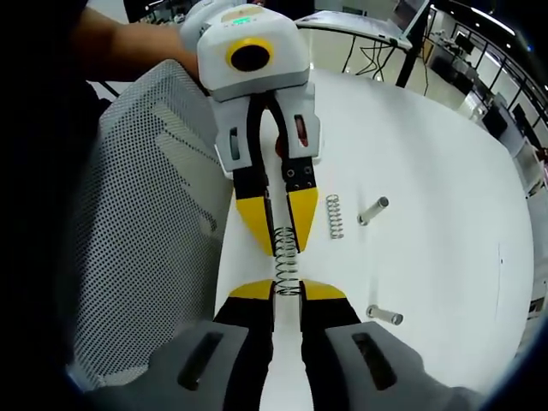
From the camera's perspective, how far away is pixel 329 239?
0.203 m

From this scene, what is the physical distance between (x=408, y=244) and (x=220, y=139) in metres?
0.245

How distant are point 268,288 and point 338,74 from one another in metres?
0.492

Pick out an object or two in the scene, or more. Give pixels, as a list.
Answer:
- spring (286, 253)

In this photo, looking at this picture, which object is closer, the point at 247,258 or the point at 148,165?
the point at 148,165

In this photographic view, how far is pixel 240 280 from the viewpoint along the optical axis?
188 mm

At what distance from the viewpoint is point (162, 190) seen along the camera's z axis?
0.538 ft

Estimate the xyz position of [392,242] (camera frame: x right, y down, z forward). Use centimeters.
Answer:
(14.2, 4.9, 19.5)

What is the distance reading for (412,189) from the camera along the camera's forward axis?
22.5cm

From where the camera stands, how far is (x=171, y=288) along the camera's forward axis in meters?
0.158

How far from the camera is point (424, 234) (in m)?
0.196

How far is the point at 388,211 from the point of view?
213mm

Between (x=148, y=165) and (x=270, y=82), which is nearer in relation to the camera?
(x=270, y=82)

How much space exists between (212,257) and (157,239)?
9.5 centimetres

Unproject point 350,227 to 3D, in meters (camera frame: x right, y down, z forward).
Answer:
(0.084, 0.028, 0.207)

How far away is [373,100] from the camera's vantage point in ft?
1.033

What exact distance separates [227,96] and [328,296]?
145 mm
